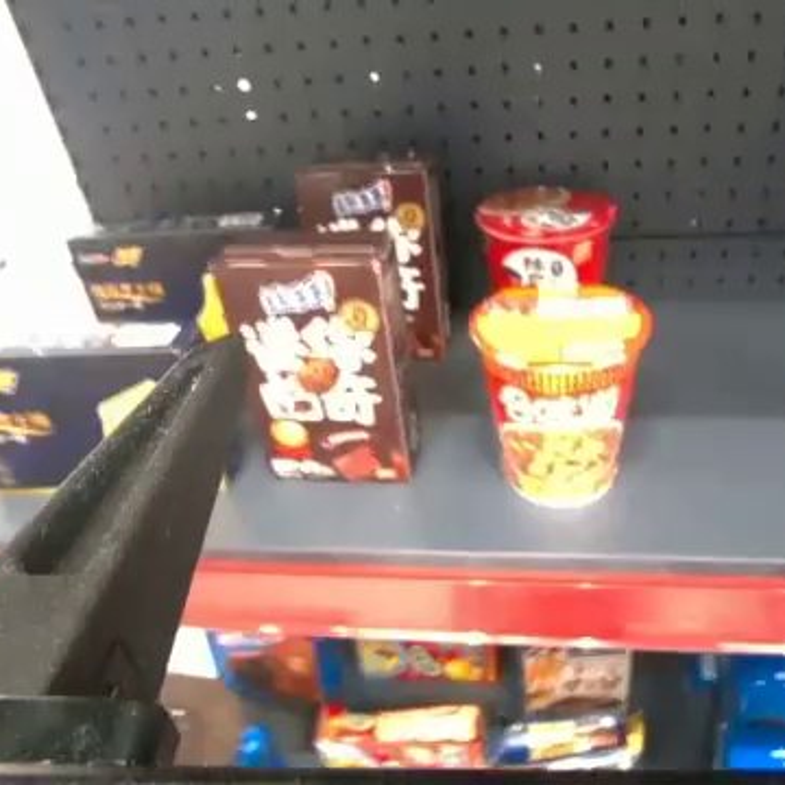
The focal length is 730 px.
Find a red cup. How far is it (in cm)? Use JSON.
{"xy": [559, 339], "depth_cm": 36.1}
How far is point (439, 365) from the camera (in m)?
0.533
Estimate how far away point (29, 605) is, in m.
0.069
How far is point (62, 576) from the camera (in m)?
0.073
